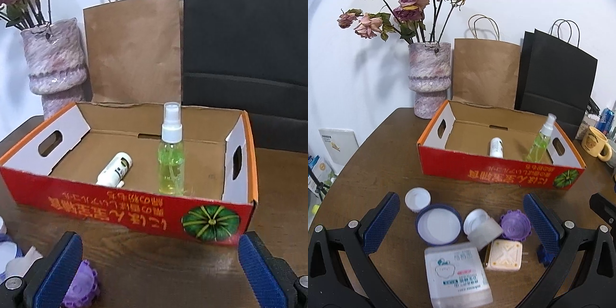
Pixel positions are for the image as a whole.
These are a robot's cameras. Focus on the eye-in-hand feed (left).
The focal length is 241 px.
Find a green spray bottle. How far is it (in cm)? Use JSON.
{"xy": [171, 154], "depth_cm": 26.5}
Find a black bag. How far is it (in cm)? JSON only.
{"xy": [256, 67], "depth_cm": 34.3}
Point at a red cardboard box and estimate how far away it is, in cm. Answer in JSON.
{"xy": [125, 204], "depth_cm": 24.4}
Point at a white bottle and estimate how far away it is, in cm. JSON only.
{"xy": [116, 171], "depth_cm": 32.5}
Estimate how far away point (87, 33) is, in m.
0.43
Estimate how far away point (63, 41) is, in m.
0.39
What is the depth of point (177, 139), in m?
0.26
